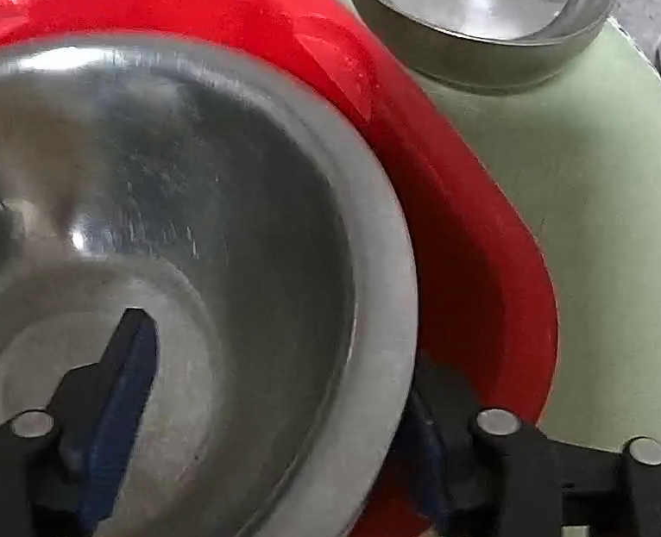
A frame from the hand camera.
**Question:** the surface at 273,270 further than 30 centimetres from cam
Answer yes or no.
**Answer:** no

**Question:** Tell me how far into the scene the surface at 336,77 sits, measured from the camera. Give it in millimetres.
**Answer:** 137 millimetres

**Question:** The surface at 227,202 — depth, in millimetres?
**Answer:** 145 millimetres

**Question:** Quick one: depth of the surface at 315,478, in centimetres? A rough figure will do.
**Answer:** 8 centimetres

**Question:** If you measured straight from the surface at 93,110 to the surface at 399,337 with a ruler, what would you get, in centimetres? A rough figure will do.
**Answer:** 12 centimetres

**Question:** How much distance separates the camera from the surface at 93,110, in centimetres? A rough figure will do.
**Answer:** 15 centimetres

